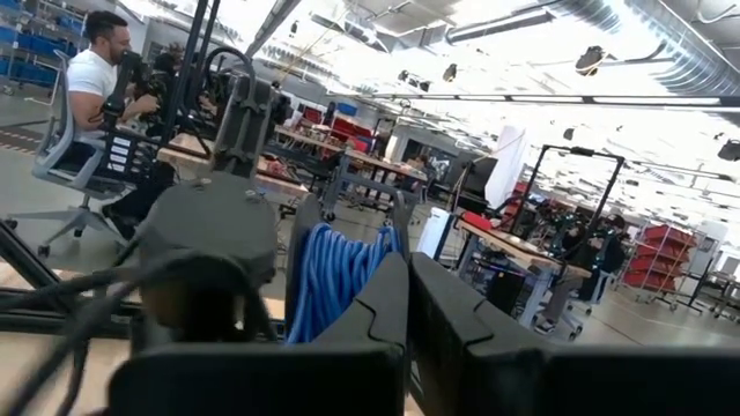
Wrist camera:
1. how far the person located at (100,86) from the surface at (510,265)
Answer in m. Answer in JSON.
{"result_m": 3.10}
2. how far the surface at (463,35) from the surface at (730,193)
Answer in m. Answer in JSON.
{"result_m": 3.81}
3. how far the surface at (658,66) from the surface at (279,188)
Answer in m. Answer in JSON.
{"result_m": 3.52}
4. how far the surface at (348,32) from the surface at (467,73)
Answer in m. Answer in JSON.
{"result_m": 1.74}
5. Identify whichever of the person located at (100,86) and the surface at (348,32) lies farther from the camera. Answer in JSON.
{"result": "surface at (348,32)"}
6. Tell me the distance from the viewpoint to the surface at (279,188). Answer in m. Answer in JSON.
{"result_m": 2.00}
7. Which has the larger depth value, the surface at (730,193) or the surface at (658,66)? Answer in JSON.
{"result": "surface at (730,193)"}
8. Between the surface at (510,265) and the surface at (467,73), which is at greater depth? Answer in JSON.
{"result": "surface at (467,73)"}
